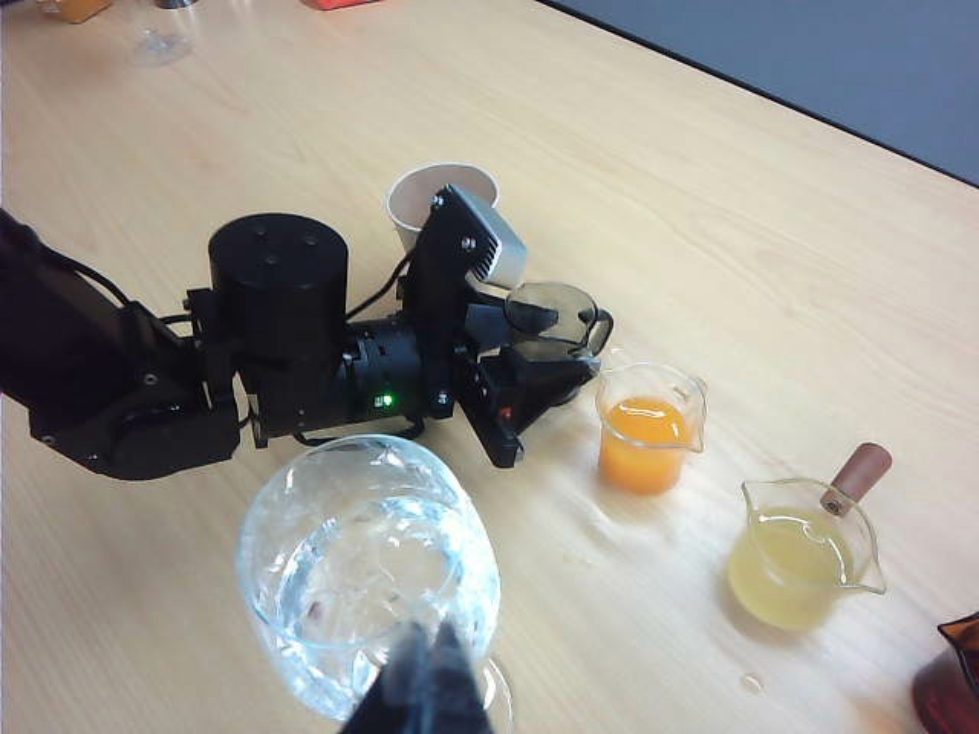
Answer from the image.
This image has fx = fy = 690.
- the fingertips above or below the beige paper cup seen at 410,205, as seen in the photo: below
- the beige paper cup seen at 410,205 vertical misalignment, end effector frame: 7.4 centimeters down
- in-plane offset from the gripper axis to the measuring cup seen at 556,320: 3.8 centimeters right, 12.2 centimeters down
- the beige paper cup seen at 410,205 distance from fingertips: 41.1 centimeters
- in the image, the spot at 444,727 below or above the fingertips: below
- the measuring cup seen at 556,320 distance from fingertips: 34.9 centimeters
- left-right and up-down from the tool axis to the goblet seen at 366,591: 3.3 centimeters left, 8.7 centimeters down
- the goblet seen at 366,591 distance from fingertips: 12.4 centimeters
